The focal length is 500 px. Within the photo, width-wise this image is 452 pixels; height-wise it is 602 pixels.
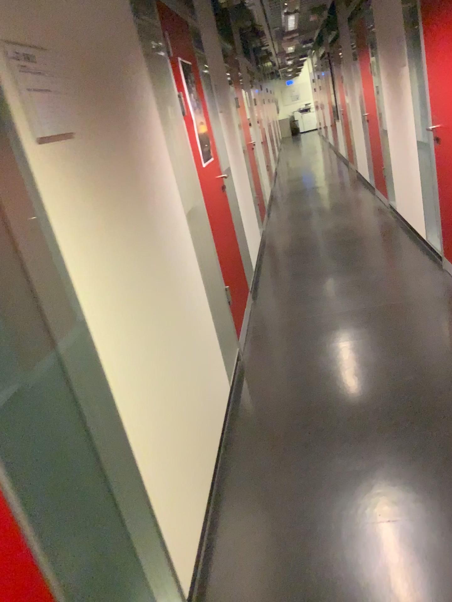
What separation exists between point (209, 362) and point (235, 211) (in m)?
1.86

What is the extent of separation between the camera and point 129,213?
164 cm

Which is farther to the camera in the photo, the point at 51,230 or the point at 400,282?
the point at 400,282

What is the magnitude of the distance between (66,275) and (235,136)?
12.7ft

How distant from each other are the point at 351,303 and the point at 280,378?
106cm

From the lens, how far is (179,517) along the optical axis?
5.38 ft

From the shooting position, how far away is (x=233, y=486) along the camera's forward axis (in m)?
2.11

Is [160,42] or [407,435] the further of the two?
[160,42]

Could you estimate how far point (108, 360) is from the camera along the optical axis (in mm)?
1325

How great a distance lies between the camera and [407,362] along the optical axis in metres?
2.70

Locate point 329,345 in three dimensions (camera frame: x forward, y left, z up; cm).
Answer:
(310, -65, -32)

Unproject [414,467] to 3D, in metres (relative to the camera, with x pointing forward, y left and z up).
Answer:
(1.97, -0.75, -0.68)

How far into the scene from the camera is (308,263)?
15.4 ft

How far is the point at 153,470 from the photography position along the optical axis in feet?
4.90

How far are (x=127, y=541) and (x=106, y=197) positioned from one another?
1.02 m

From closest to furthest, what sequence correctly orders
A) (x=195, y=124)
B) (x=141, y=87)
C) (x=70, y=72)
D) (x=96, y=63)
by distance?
(x=70, y=72)
(x=96, y=63)
(x=141, y=87)
(x=195, y=124)

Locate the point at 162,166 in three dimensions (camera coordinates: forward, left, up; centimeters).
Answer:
(216, 27, 55)

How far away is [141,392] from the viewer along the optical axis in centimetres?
151

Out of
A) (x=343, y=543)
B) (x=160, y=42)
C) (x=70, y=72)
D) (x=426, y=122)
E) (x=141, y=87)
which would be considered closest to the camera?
(x=70, y=72)

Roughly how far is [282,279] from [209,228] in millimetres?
1568

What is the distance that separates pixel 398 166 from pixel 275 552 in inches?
153

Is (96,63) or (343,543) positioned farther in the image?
(343,543)

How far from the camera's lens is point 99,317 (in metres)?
1.31
